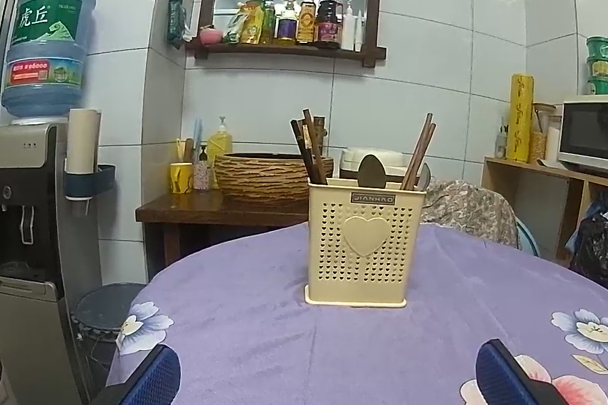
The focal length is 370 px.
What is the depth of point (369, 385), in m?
0.313
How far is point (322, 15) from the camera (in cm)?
118.6
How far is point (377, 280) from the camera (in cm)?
46.2
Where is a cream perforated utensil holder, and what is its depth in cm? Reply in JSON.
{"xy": [361, 230], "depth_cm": 43.8}
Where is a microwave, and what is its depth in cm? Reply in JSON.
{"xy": [606, 133], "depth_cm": 86.9}
